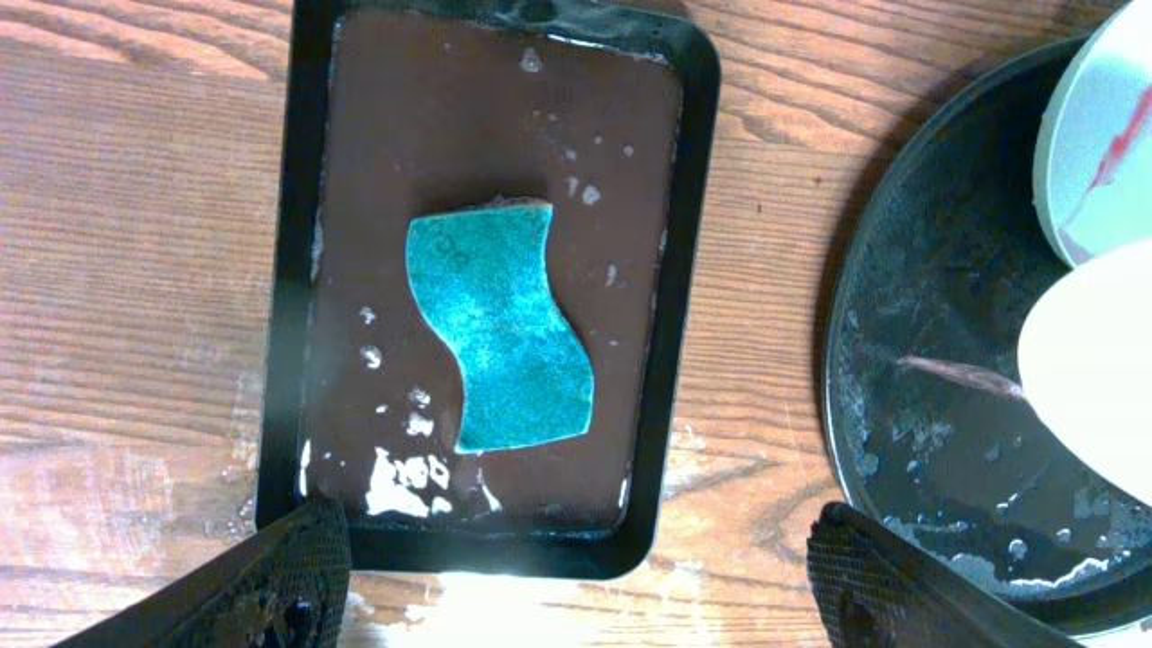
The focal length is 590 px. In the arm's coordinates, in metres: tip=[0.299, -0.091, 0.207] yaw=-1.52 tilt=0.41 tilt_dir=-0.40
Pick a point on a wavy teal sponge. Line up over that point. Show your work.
Wavy teal sponge: at (501, 324)
Going straight down, the gripper lands at: (504, 359)
Error right in the image: about -0.002 m
Error up in the image: about 0.017 m
Image right, in the arm's axes = (cos(yaw), sin(yaw)) = (cos(-1.52), sin(-1.52)) = (0.051, -0.999)
Image up, in the arm's axes = (-sin(yaw), cos(yaw)) = (0.999, 0.051)
Move = error right * image right + error up * image up = -0.002 * (0.051, -0.999) + 0.017 * (0.999, 0.051) = (0.017, 0.003) m
Target = tip + move = (0.299, -0.091) + (0.017, 0.003) = (0.316, -0.088) m
Distance to move = sqrt(0.017^2 + 0.003^2) = 0.017 m
Lined up before the move (within 0.02 m)? 0.017 < 0.02, so yes
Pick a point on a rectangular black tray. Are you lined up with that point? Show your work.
Rectangular black tray: at (288, 270)
Going straight down, the gripper lands at: (504, 359)
Error right in the image: about -0.098 m
Error up in the image: about 0.043 m
Image right, in the arm's axes = (cos(yaw), sin(yaw)) = (cos(-1.52), sin(-1.52)) = (0.051, -0.999)
Image up, in the arm's axes = (-sin(yaw), cos(yaw)) = (0.999, 0.051)
Move = error right * image right + error up * image up = -0.098 * (0.051, -0.999) + 0.043 * (0.999, 0.051) = (0.038, 0.100) m
Target = tip + move = (0.299, -0.091) + (0.038, 0.100) = (0.337, 0.009) m
Distance to move = sqrt(0.038^2 + 0.100^2) = 0.107 m
Lined up (within 0.02 m)? 0.107 >= 0.02, so no
